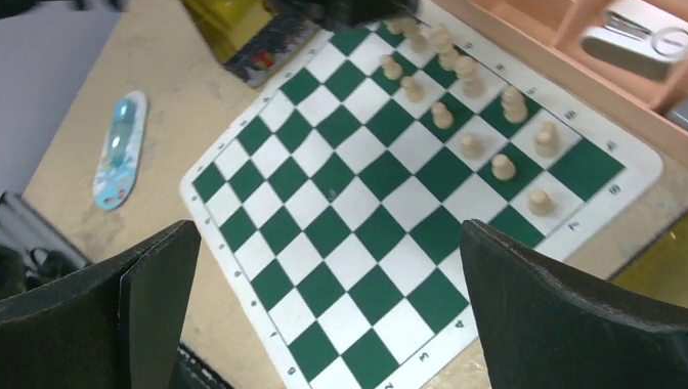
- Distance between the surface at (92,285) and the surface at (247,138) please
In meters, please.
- About 0.411 meters, straight-line.
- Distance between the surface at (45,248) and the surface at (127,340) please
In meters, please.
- About 0.613 meters, straight-line.
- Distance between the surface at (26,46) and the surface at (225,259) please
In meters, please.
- About 0.476 meters, straight-line.
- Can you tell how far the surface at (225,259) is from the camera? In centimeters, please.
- 45.4 centimeters, roughly.
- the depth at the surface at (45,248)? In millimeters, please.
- Somewhere near 593 millimeters.
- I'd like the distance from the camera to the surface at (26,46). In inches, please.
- 24.6 inches.
